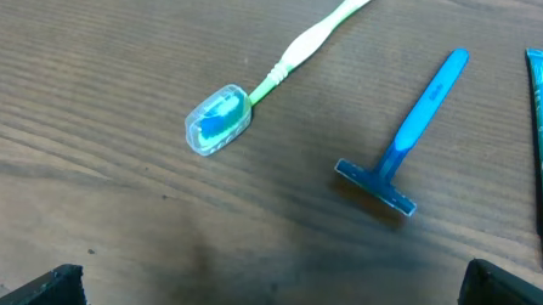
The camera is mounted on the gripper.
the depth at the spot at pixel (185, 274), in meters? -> 0.180
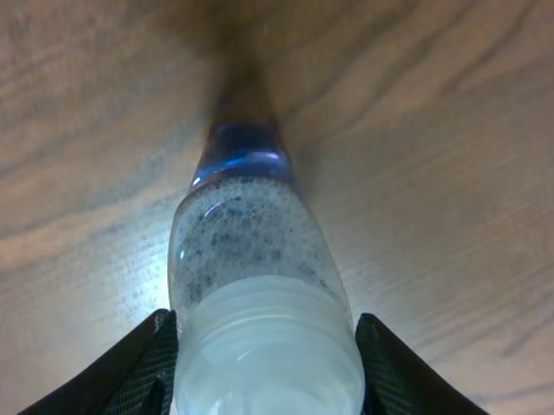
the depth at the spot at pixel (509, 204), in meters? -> 0.213
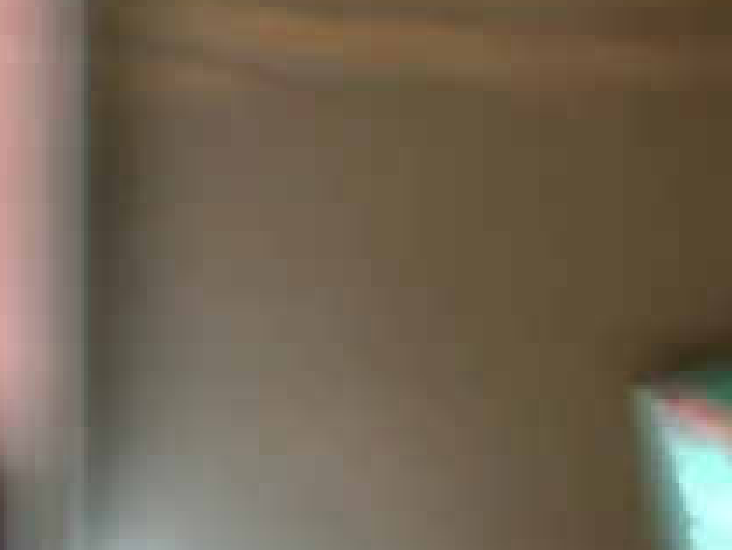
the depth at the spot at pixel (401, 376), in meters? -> 0.353
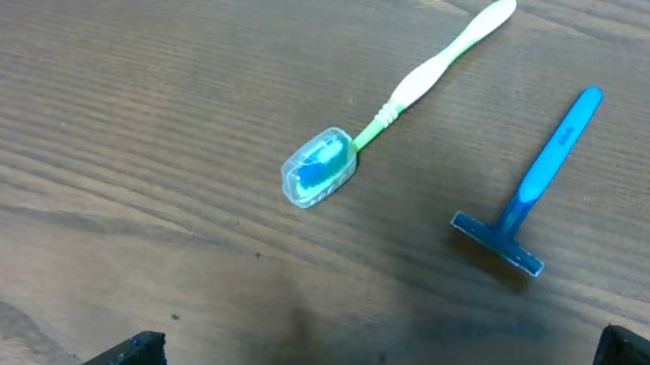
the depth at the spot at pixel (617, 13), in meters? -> 0.263
